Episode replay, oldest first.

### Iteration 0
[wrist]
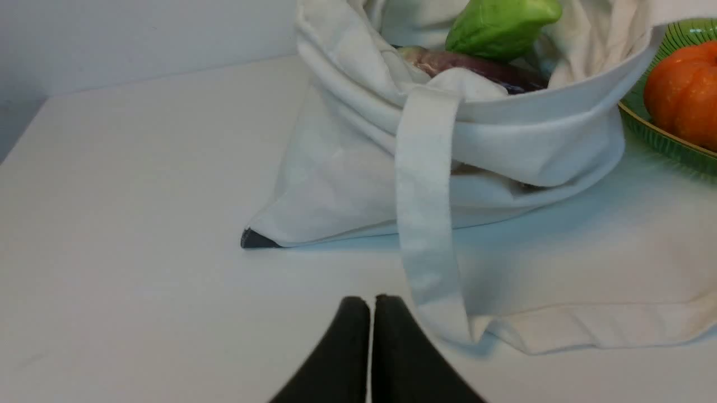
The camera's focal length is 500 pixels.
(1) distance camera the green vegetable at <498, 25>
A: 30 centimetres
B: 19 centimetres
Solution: A
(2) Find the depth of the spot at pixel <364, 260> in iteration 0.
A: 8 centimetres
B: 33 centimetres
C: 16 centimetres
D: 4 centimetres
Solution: B

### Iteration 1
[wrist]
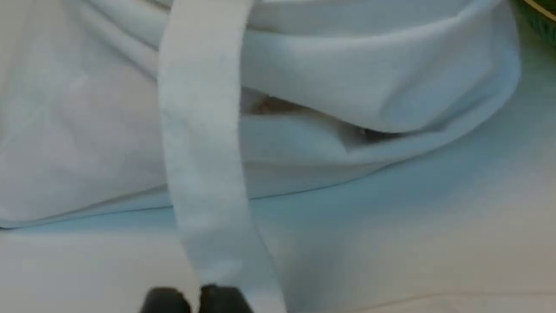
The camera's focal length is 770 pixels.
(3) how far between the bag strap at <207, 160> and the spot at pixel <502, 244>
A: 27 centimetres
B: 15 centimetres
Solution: B
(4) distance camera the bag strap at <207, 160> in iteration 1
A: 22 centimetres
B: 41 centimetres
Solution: A
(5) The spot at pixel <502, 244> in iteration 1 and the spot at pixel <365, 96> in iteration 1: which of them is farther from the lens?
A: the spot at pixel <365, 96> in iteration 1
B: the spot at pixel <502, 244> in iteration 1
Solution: B
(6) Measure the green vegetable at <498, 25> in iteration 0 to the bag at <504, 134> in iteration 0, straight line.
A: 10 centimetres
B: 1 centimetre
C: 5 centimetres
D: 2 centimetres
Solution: A
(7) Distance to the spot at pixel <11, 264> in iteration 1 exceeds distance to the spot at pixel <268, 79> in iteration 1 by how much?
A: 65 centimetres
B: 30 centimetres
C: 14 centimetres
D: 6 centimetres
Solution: D
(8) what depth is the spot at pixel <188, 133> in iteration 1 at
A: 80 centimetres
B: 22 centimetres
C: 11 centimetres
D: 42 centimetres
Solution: B
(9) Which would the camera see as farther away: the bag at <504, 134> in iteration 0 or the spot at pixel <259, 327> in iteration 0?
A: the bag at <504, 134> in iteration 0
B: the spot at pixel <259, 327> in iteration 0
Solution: B
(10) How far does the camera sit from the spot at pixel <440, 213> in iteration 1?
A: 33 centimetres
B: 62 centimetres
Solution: A
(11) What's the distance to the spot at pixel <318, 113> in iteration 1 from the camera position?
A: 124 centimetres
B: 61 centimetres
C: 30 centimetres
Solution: C
